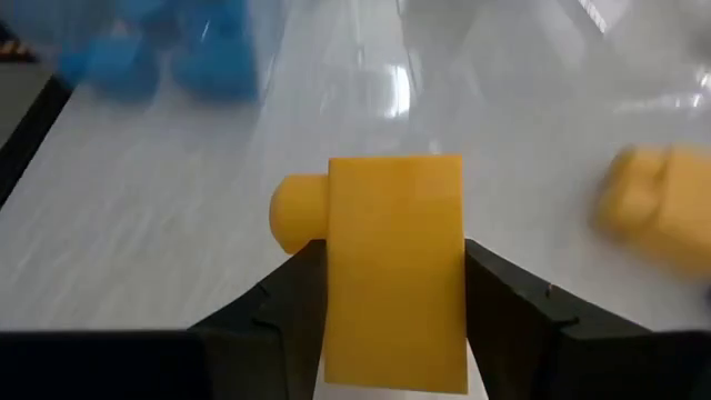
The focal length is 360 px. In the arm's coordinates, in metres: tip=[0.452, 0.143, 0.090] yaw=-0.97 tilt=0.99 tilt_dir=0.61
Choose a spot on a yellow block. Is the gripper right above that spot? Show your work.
Yellow block: at (396, 267)
Where the gripper would land: (389, 260)
Gap right in the picture ≈ 0.001 m
Gap up in the picture ≈ -0.007 m
Picture right, in the arm's axes = (cos(yaw), sin(yaw)) = (cos(-0.97), sin(-0.97)) = (0.565, -0.825)
Picture up, in the arm's axes = (-sin(yaw), cos(yaw)) = (0.825, 0.565)
Move = gap right * picture right + gap up * picture up = 0.001 * (0.565, -0.825) + (-0.007) * (0.825, 0.565) = (-0.005, -0.005) m
Target = tip + move = (0.452, 0.143) + (-0.005, -0.005) = (0.447, 0.138) m
Length of the move = sqrt((-0.005)^2 + (-0.005)^2) = 0.007 m
Lined up (within 0.02 m)? 0.007 < 0.02, so yes
